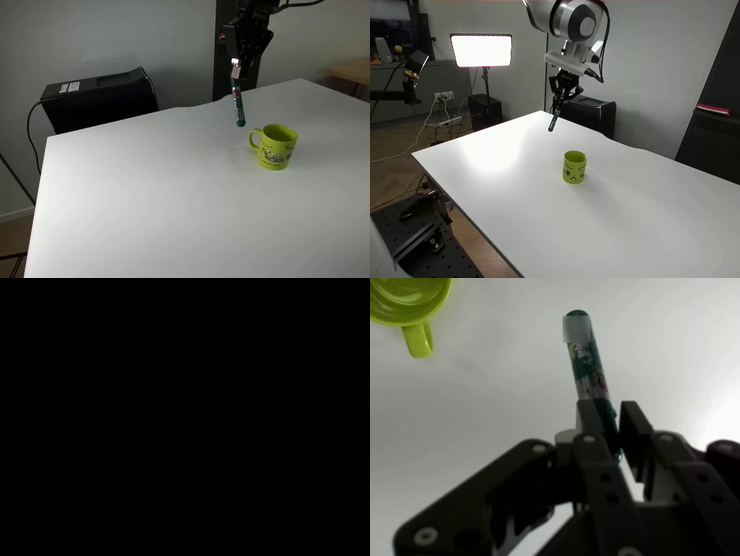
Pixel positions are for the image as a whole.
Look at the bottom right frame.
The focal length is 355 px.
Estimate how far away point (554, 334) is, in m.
0.410
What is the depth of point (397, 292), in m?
0.349
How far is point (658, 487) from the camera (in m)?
0.121
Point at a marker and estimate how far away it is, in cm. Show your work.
Position in the image: (590, 372)
Endpoints: (574, 377), (603, 370)
Size in pixels = sqrt((603 - 574)^2 + (377 - 370)^2) = 30 px
Actual size ≈ 1.6 cm
Depth = focal length * actual size / size in pixels = 355 * 1.6 / 30 = 18.9 cm
